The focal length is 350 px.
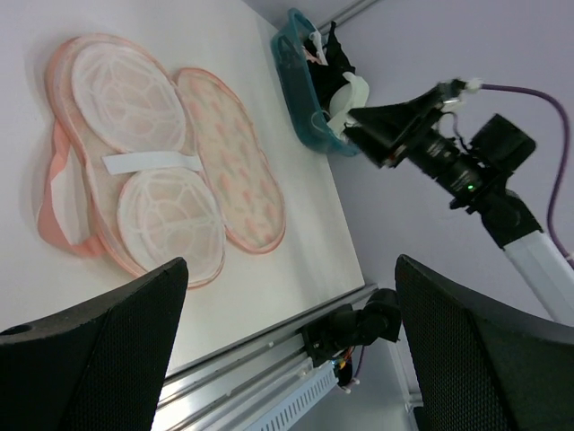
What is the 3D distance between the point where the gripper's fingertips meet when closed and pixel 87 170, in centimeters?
30.2

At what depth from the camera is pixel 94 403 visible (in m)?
0.080

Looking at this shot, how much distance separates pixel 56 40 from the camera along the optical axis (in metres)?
0.384

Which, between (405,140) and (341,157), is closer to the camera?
(405,140)

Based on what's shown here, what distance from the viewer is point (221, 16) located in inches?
27.55

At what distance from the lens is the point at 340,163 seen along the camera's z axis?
972 millimetres

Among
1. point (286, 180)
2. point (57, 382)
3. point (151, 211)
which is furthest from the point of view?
point (286, 180)

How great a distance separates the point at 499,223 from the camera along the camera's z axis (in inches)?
18.13

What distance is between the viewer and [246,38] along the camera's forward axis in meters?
0.761

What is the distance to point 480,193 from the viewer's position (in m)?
0.461

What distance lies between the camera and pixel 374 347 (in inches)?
31.97

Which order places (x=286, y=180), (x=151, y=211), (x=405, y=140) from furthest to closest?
(x=286, y=180) > (x=405, y=140) > (x=151, y=211)

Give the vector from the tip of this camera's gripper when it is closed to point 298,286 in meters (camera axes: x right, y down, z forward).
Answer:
(0.013, 0.106, 0.484)

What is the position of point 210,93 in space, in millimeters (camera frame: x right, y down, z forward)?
(-137, -207, 588)

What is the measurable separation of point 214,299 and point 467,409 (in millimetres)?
407

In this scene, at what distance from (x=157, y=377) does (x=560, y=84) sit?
92.4cm

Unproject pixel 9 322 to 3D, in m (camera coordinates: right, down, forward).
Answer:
(-0.224, 0.084, 0.276)

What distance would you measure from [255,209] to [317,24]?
65.4 cm

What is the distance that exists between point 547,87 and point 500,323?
34.73 inches

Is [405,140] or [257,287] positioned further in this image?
[257,287]

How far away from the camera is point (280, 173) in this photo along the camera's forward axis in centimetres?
70.2

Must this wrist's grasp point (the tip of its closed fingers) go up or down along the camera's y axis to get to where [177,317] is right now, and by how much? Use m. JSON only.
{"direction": "down", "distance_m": 0.020}

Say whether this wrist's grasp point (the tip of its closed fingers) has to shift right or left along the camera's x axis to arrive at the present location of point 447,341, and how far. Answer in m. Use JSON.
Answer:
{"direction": "right", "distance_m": 0.045}

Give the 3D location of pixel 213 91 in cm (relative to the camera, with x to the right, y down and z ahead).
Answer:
(-13.3, -21.6, 59.9)

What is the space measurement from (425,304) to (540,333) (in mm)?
47

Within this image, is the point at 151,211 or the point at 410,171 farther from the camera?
the point at 410,171
